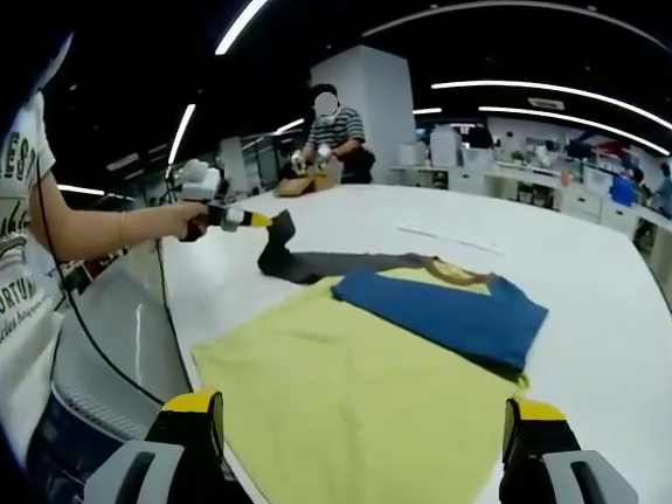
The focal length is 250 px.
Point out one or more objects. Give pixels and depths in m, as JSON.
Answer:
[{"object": "shirt", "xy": [445, 313], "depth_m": 0.292}, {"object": "yellow template", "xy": [358, 409], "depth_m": 0.194}]

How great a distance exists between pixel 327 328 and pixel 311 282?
0.136m

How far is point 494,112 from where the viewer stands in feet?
14.940

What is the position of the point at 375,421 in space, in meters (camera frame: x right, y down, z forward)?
(0.033, 0.147, 0.179)

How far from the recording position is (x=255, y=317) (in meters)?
0.360

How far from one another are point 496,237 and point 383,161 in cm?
259.1

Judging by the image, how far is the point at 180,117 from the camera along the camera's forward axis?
11.689ft

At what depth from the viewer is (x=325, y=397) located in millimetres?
213

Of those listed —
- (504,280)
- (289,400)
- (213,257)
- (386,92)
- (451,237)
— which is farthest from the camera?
(386,92)

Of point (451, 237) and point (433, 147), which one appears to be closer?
point (451, 237)

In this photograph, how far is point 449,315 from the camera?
287 mm

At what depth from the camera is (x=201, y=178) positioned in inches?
14.39

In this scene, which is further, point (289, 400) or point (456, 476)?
point (289, 400)

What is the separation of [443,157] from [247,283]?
2.434m

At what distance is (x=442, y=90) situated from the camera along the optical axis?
464.5 centimetres

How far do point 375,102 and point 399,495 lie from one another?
3294 millimetres

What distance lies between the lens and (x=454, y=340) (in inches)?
9.70

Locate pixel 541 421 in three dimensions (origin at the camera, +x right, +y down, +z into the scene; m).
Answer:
(0.077, 0.062, 0.052)
